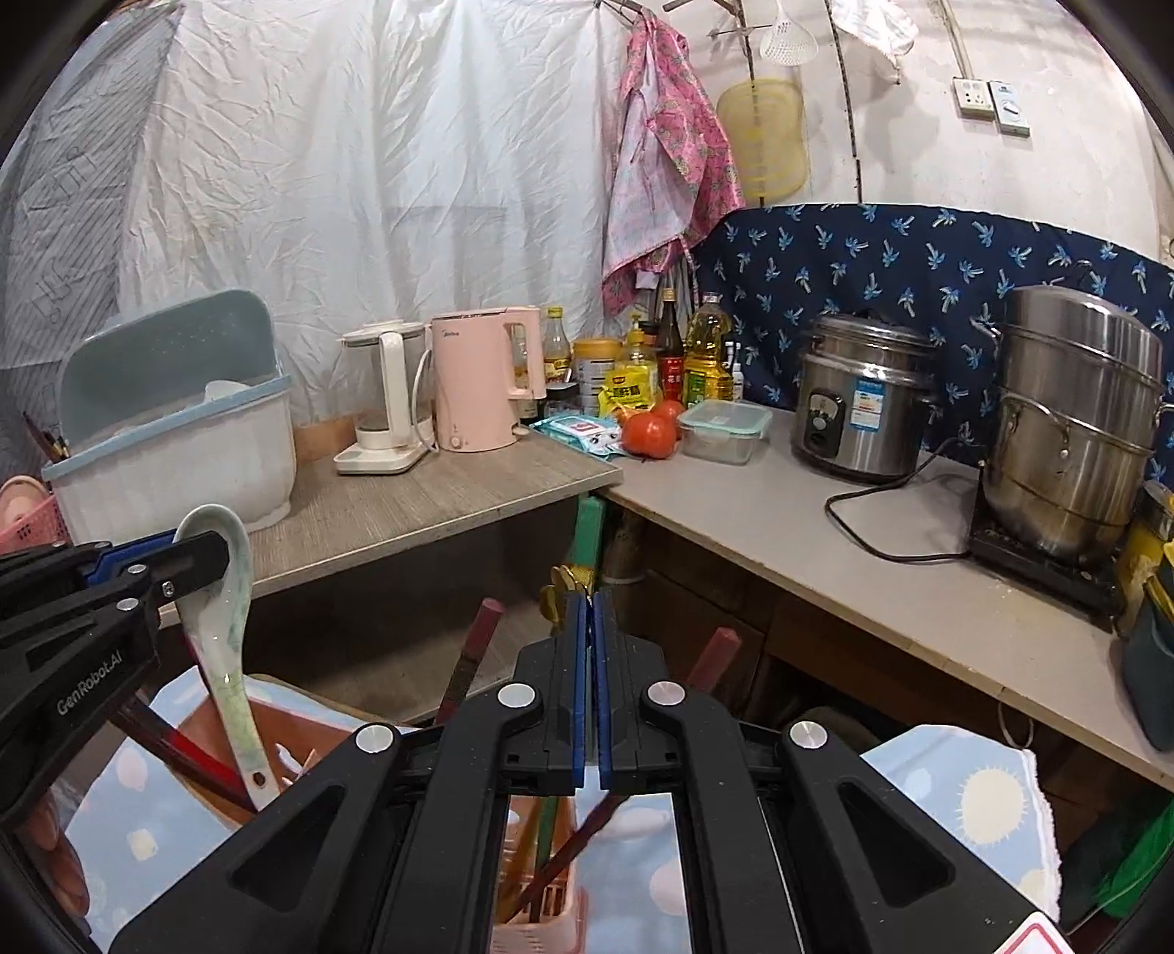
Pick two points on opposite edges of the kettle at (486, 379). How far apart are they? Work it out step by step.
Physical size ≈ 17.7 cm
Edge pixels: (436, 383), (544, 376)
Size in pixels = √((544 − 436)² + (383 − 376)²) = 108 px
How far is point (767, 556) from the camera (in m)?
0.488
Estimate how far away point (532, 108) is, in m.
0.736
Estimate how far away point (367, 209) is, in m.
0.612
